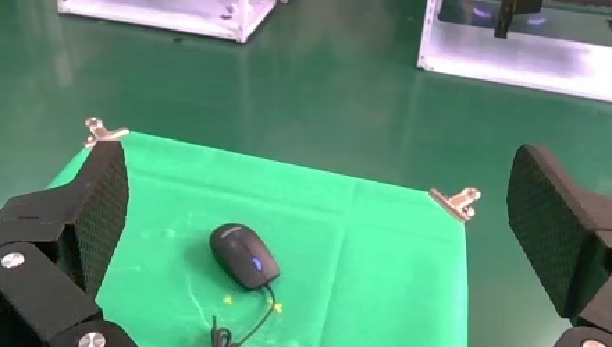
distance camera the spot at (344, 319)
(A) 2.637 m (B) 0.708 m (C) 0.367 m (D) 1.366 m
(B) 0.708 m
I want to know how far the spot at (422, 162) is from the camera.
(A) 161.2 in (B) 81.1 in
(B) 81.1 in
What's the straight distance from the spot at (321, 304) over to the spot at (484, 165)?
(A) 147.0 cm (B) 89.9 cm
(A) 147.0 cm
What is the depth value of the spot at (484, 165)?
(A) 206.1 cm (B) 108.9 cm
(A) 206.1 cm
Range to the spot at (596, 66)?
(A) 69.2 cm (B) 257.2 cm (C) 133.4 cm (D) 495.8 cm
(B) 257.2 cm
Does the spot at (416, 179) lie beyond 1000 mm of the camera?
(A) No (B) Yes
(B) Yes
